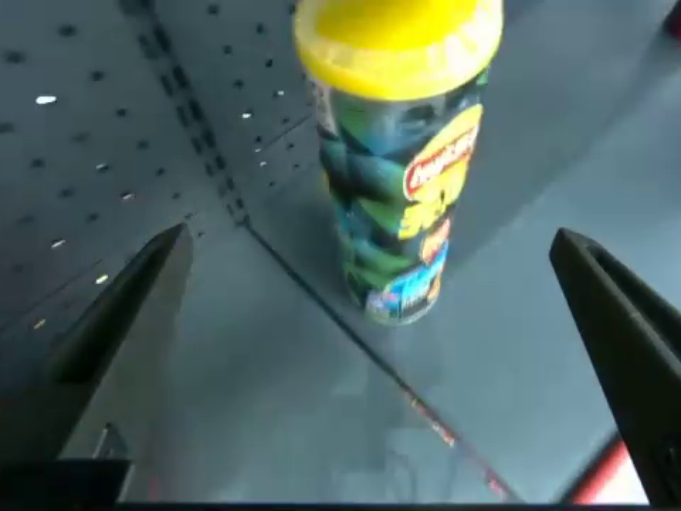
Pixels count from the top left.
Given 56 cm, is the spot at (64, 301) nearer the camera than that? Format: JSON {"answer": true}
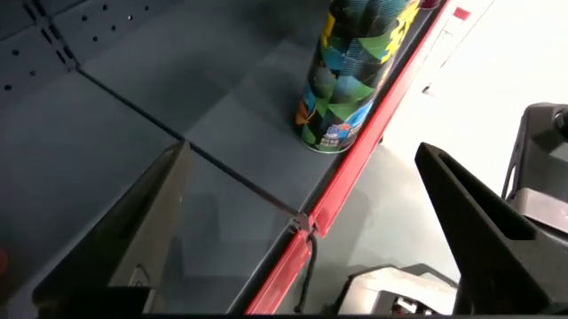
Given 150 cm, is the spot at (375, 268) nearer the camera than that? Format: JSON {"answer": true}
